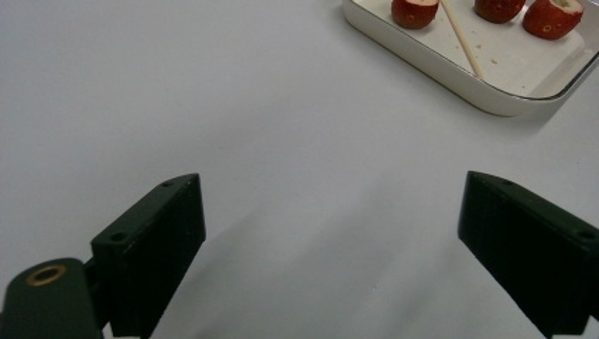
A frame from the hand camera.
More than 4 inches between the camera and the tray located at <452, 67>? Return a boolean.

True

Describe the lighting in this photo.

The lighting is soft and rather dim, with faint, blurry shadows on the pale surface.

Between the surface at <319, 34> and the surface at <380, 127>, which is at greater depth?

The surface at <319, 34>.

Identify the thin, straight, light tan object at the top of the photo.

It is a thin stick that looks like a wooden skewer.

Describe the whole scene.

A white tray with a dark rim sits at the upper right of a plain pale grey surface, holding red rounded pieces with pale ends and a thin wooden stick. Two black gripper fingers reach in from the lower left and right, and the surface between them is empty.

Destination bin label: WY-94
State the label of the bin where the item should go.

WY-94

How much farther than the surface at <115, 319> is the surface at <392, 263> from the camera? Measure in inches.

Approx. 2.3 inches.

